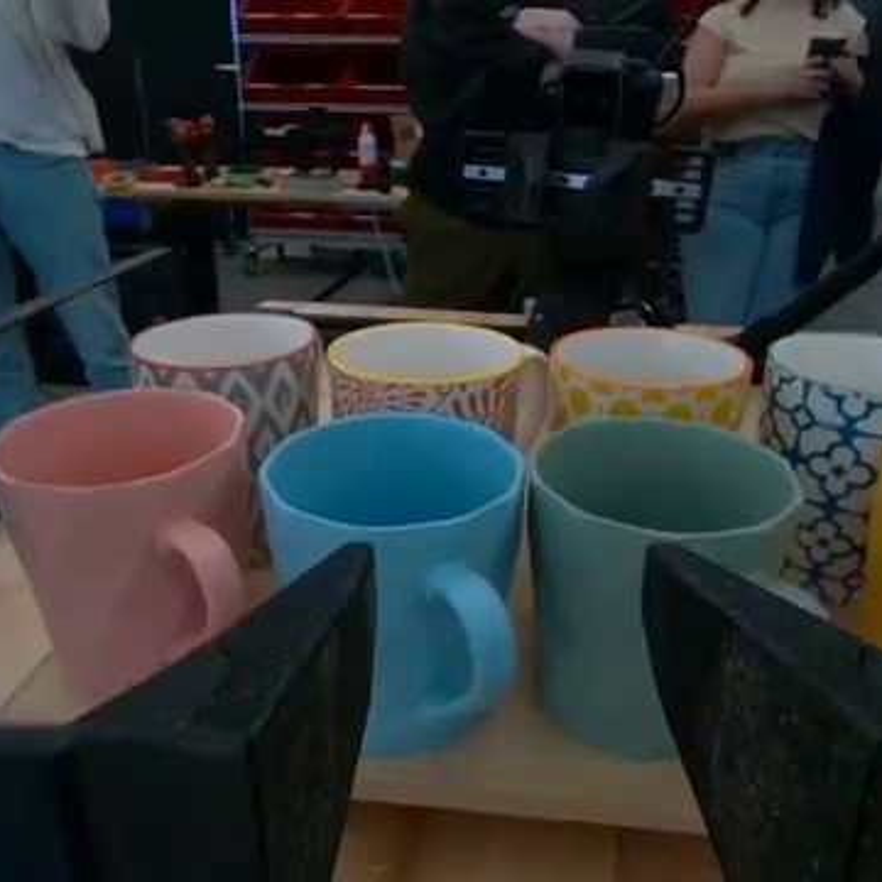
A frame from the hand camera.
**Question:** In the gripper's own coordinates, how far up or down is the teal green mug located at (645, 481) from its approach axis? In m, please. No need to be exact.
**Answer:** Down 0.06 m

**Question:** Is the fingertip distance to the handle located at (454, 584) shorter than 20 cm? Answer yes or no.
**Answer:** Yes

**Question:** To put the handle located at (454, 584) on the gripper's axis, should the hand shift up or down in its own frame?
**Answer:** Down

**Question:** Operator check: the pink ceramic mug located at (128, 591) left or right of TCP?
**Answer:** Left

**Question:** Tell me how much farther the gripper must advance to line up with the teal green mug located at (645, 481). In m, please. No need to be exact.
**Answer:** ~0.19 m

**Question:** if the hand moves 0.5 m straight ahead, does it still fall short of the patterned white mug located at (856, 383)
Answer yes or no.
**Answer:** No

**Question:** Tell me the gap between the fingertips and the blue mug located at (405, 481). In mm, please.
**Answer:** ~202 mm

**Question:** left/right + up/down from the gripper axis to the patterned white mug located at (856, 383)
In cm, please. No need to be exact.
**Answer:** Right 16 cm, then down 3 cm

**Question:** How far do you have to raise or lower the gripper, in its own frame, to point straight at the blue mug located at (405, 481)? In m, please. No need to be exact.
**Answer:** Down 0.06 m

